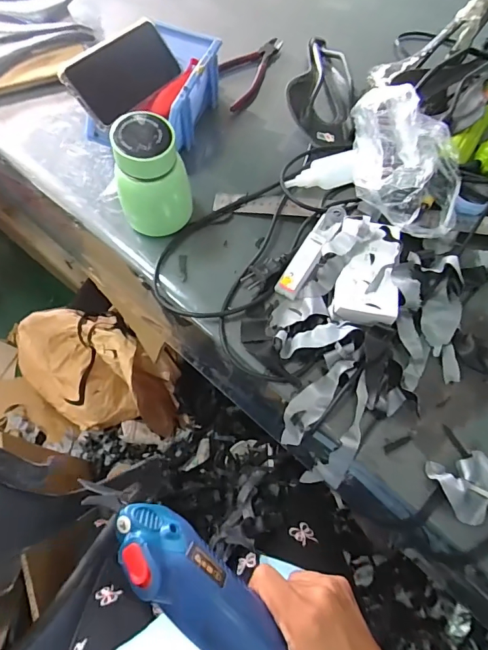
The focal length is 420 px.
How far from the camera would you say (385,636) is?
2.999 feet

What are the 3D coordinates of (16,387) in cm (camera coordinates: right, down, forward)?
(-67.9, 18.6, 126.2)

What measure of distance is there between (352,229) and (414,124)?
0.118 meters

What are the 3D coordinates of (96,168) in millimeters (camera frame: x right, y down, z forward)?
(-195, -207, 559)

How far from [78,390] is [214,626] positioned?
935mm

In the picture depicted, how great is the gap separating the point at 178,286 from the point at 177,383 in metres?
0.602

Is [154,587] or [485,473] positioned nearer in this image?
[154,587]

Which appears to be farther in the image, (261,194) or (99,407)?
(99,407)

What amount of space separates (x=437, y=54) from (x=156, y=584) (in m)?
0.744

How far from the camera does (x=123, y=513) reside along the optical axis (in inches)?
10.38

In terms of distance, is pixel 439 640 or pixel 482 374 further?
pixel 439 640

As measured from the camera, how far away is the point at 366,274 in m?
0.462

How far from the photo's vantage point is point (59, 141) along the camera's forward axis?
22.69 inches

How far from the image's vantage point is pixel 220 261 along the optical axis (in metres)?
0.507

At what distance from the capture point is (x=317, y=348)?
44.8 centimetres

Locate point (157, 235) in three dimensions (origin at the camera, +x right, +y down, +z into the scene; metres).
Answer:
(-0.107, -0.112, 0.525)

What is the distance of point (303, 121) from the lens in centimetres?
57.5

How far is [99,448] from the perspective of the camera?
3.930ft

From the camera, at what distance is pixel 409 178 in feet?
1.570

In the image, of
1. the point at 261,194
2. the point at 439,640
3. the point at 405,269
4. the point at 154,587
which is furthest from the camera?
the point at 439,640

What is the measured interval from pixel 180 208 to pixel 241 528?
395mm

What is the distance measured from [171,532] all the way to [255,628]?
0.076 m

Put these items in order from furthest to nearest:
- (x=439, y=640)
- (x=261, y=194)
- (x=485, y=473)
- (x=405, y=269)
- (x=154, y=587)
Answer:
(x=439, y=640) > (x=261, y=194) > (x=405, y=269) > (x=485, y=473) > (x=154, y=587)
